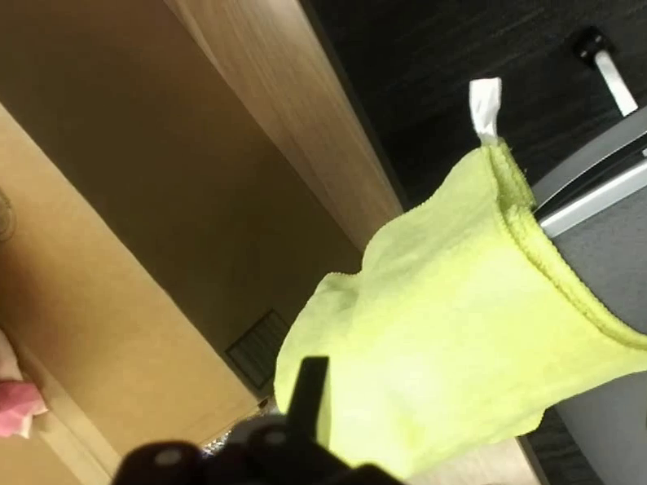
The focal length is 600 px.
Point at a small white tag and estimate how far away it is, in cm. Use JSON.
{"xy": [484, 105], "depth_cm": 32.0}
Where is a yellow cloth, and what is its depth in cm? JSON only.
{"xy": [443, 326], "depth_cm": 24.8}
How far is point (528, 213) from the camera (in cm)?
23.4
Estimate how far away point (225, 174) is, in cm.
52.9
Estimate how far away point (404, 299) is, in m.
0.256
